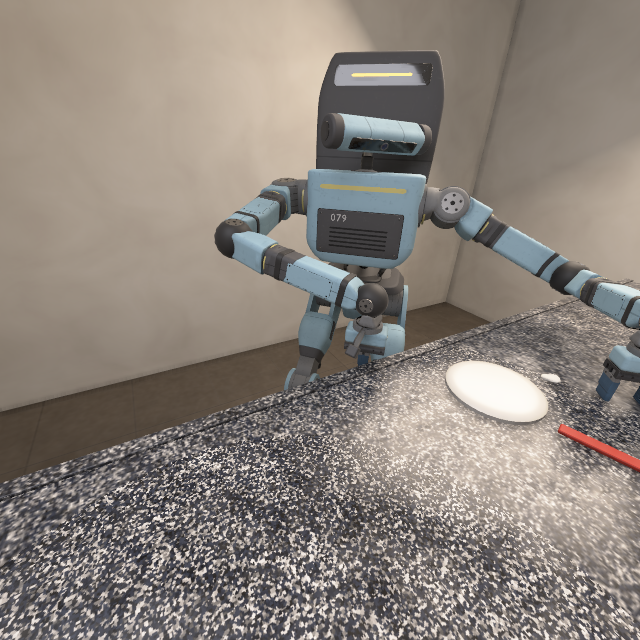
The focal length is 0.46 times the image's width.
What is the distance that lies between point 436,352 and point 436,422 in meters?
0.260

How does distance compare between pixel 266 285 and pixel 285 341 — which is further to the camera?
pixel 285 341

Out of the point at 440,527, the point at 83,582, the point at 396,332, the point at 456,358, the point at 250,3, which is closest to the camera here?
the point at 83,582

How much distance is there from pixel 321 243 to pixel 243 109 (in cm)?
117.0

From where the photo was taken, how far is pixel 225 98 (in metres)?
1.660

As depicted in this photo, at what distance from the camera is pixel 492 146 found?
8.882 ft

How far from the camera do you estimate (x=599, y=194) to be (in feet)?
7.085

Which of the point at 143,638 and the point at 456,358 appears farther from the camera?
the point at 456,358

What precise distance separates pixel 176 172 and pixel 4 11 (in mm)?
760

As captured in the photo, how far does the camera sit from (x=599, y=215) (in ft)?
7.156

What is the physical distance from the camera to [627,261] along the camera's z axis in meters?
2.102

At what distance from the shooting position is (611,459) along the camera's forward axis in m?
0.527

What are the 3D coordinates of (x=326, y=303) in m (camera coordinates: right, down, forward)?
(0.030, -0.076, 1.435)

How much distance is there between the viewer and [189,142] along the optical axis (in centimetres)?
166.0

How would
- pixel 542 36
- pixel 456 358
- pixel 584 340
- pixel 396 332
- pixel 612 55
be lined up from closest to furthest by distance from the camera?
pixel 456 358
pixel 584 340
pixel 396 332
pixel 612 55
pixel 542 36

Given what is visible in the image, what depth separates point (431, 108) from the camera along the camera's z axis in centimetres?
102.3

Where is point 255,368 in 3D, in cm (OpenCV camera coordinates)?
(-45.8, 34.4, 220.3)

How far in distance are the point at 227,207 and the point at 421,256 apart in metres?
1.862

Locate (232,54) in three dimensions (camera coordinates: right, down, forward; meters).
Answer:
(-0.451, -1.367, 1.597)

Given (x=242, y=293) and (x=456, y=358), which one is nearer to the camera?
(x=456, y=358)

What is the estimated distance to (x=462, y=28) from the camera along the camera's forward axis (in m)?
2.187

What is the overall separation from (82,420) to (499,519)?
203.5cm

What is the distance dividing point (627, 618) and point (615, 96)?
2.888 metres
